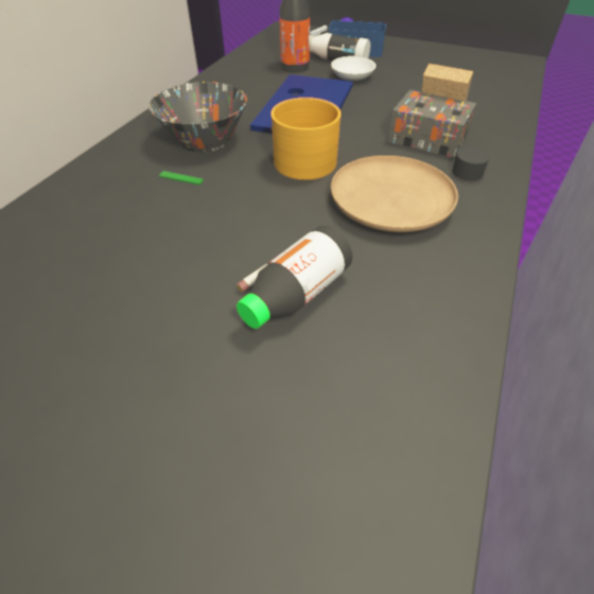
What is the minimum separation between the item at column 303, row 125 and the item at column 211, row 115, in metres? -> 0.055 m
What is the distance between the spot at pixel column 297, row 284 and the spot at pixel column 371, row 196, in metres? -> 0.226 m
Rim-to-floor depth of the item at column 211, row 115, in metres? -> 0.055 m
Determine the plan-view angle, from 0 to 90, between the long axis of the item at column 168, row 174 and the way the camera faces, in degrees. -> 71°
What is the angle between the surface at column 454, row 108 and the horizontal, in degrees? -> 0°
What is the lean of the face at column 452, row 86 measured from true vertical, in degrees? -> 18°
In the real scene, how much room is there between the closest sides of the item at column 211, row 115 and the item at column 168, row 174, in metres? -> 0.056 m
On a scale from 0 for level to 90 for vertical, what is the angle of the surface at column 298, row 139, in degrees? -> 89°
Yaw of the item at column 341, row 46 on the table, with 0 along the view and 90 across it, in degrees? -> 65°
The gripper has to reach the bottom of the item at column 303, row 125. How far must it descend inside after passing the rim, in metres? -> 0.064 m
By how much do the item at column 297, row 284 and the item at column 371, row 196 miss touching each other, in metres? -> 0.067 m
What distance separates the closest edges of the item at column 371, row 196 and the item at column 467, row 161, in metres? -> 0.037 m
